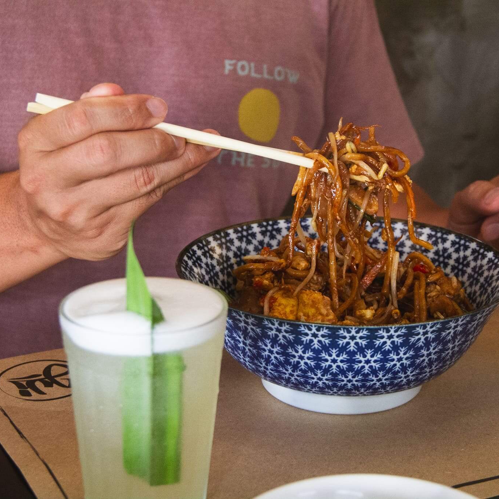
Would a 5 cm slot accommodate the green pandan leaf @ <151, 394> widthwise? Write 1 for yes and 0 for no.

1

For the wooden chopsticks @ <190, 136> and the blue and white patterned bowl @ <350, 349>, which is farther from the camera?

the wooden chopsticks

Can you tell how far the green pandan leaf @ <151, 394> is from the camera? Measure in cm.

about 45.9 cm

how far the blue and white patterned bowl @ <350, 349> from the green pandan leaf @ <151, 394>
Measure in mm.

about 127 mm

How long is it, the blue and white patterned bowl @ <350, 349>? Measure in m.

about 0.180 m

